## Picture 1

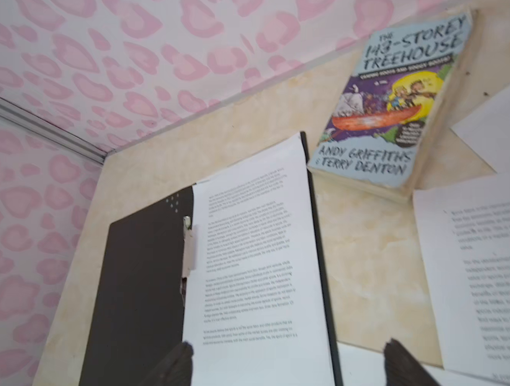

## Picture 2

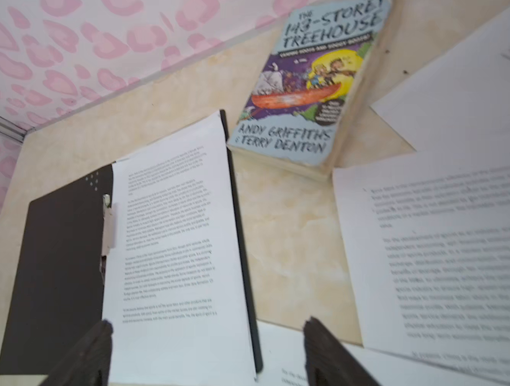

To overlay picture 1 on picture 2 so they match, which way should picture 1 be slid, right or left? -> left
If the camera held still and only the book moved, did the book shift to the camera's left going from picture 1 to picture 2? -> yes
